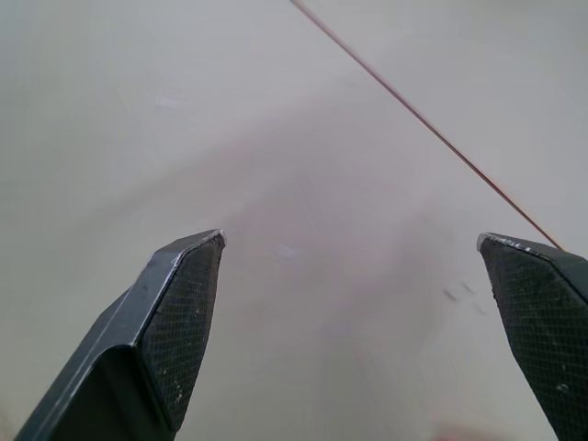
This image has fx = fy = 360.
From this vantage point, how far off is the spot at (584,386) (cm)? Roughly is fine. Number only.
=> 6
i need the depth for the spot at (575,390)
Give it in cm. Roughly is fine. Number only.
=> 6
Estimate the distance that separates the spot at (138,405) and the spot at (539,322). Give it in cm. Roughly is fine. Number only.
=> 8
